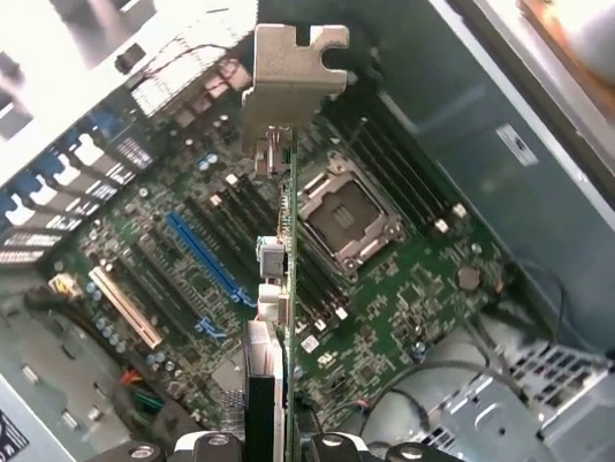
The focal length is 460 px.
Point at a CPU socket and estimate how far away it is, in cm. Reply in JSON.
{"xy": [347, 214], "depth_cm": 40.0}
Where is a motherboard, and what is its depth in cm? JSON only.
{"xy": [399, 264], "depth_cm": 40.3}
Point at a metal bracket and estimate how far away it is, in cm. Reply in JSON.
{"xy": [290, 85], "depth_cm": 11.3}
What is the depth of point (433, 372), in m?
0.41
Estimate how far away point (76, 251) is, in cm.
40.3
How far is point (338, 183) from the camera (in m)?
0.40
